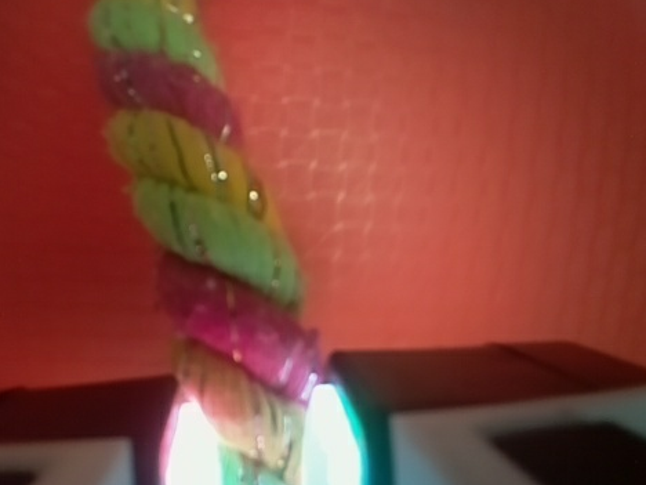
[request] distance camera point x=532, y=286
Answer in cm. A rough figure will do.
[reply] That's 15 centimetres.
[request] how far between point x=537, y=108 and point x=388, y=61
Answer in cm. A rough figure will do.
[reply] Looks like 5 centimetres.
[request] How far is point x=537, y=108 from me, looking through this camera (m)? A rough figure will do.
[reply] I'd estimate 0.14 metres.
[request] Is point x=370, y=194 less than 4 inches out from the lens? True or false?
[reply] False
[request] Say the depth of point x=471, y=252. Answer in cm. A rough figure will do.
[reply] 14 centimetres.
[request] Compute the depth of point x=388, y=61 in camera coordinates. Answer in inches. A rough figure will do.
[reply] I'd estimate 5 inches.
